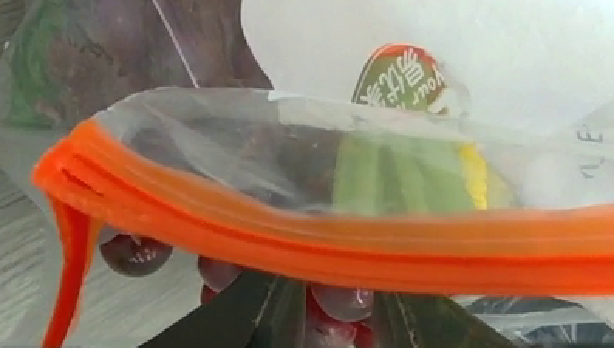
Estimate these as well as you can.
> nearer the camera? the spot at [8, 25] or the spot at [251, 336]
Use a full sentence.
Measured from the camera, the closer of the spot at [8, 25] and the spot at [251, 336] is the spot at [251, 336].
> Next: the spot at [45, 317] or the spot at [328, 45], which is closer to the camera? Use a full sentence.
Looking at the spot at [45, 317] and the spot at [328, 45], the camera sits closer to the spot at [328, 45].
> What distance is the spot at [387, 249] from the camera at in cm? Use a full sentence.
Along the camera's viewing axis, the spot at [387, 249] is 10.7 cm out.
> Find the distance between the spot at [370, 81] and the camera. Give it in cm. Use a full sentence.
From the look of it, the spot at [370, 81] is 15.8 cm from the camera.
